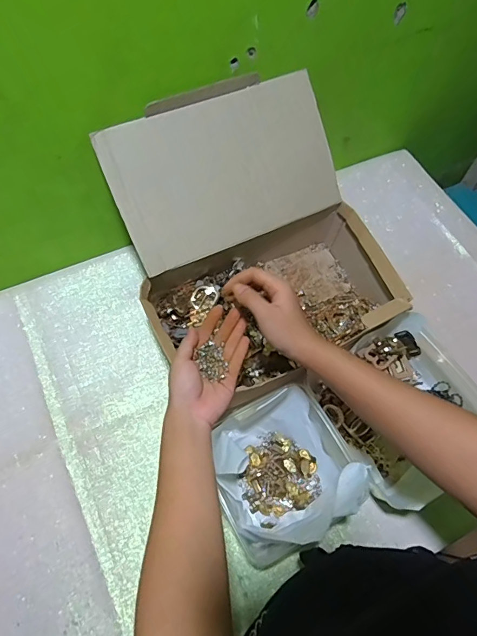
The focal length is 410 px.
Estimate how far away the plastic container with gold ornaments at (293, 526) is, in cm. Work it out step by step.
Edge pixels: (243, 407), (316, 544)
Real size ≈ 19.0 cm
Apparent size = √((316 - 243)² + (544 - 407)²) = 155 px
Depth = focal length · real size / apparent size = 410 · 19.0 / 155 = 50.3 cm
